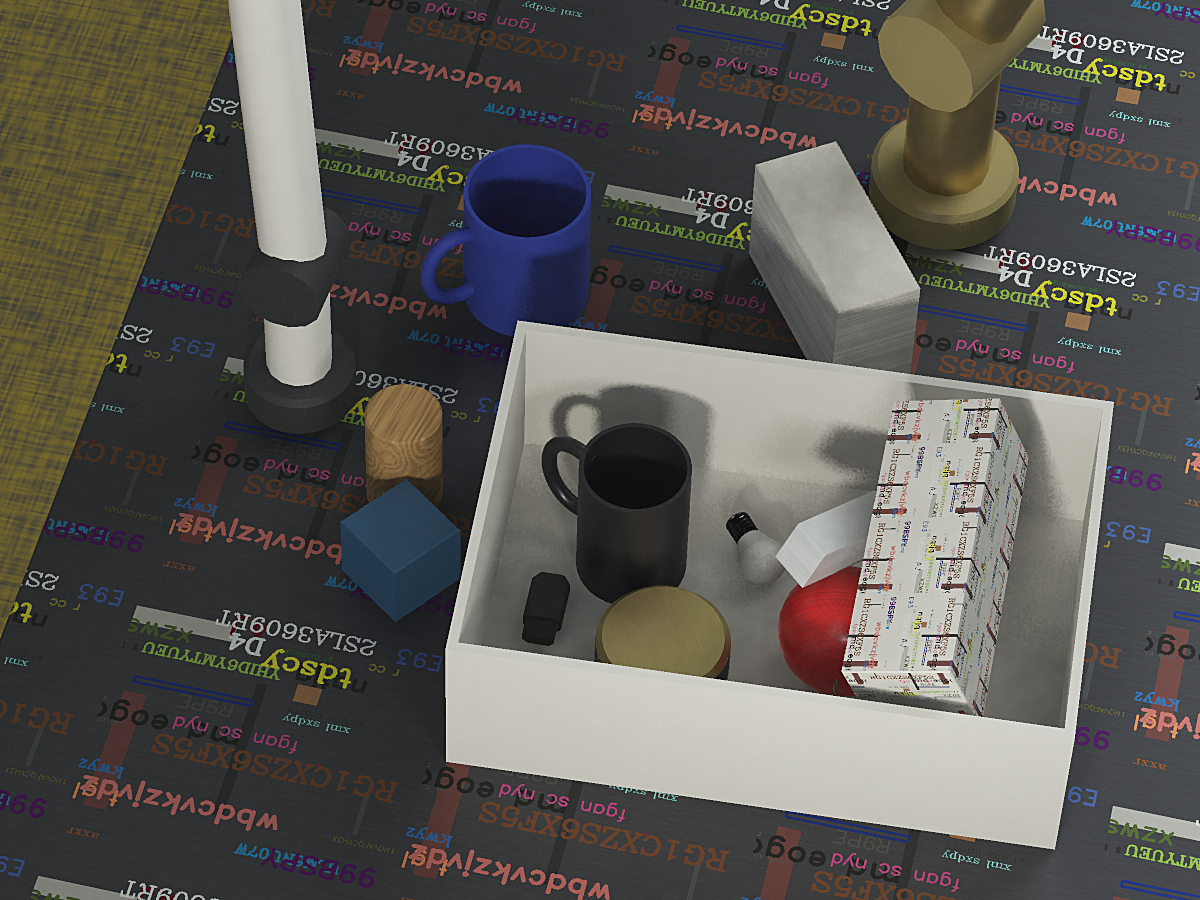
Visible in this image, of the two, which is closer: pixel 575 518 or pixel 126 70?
pixel 575 518

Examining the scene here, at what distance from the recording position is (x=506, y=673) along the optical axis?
9.335ft

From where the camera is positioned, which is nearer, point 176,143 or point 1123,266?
point 1123,266

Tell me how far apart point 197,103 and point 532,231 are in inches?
54.74

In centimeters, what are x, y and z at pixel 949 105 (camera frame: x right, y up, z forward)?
(22.8, 22.5, 308.2)

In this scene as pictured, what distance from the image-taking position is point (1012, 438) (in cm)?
292.0

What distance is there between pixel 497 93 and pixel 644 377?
34.8 centimetres

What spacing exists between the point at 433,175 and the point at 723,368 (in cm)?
33.5

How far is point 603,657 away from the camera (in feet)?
9.638

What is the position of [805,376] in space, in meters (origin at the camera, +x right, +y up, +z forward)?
(0.130, 0.046, 2.982)

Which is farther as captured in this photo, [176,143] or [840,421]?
[176,143]

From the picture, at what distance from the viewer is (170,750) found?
2.931m

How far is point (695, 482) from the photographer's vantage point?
306.5cm

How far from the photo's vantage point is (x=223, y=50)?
4556mm

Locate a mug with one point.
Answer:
(520, 240)

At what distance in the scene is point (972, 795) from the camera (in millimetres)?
2869

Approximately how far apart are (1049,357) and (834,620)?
1.074ft

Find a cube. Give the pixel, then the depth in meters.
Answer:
(401, 549), 2.963 meters

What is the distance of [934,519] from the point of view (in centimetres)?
286.5
